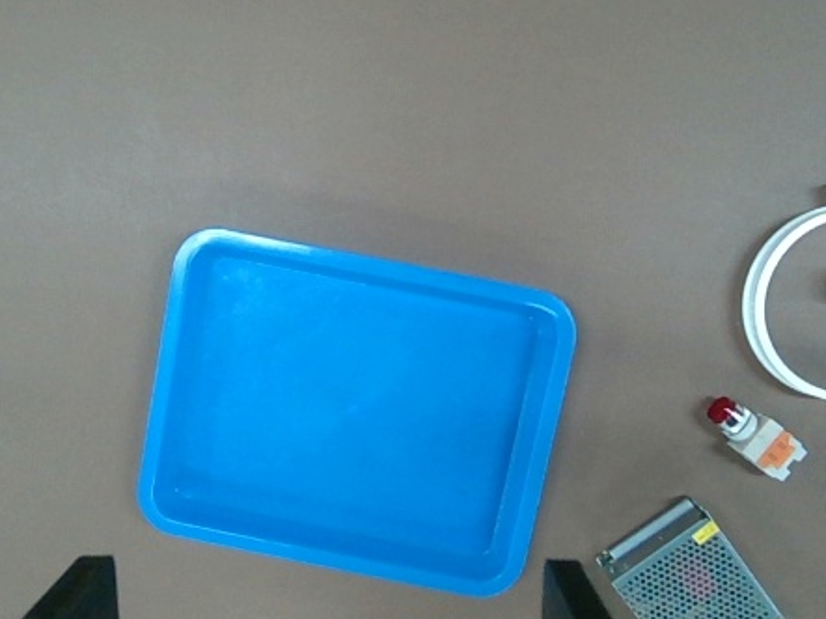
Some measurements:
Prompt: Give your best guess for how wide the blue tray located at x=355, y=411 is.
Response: About 13.2 inches across.

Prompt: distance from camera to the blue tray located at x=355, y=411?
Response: About 24.7 inches.

